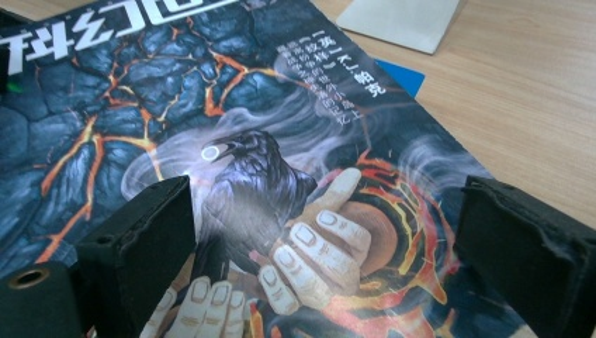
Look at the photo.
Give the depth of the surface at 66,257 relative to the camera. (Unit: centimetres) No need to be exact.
It's about 9 cm away.
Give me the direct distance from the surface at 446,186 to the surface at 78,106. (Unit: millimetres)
Approximately 160 mm.
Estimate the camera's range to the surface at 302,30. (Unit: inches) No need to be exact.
The camera is 6 in from the surface at 302,30.
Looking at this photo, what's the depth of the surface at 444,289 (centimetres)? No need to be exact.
9 cm from the camera.
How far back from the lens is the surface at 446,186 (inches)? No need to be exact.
4 in from the camera.
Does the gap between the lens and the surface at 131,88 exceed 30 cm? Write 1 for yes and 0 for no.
0
